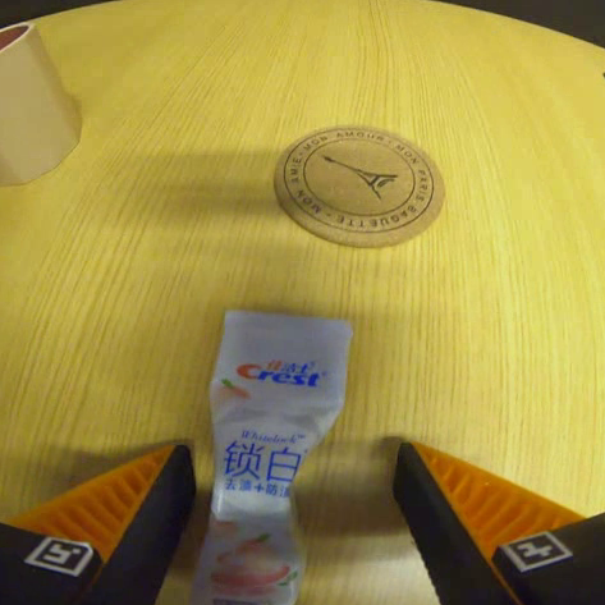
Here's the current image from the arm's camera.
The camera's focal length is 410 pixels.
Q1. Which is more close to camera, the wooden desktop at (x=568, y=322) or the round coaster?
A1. the wooden desktop

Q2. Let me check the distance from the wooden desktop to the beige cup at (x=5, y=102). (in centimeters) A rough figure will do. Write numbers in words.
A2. thirty-three centimetres

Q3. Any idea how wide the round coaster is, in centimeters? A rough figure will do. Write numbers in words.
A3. nine centimetres

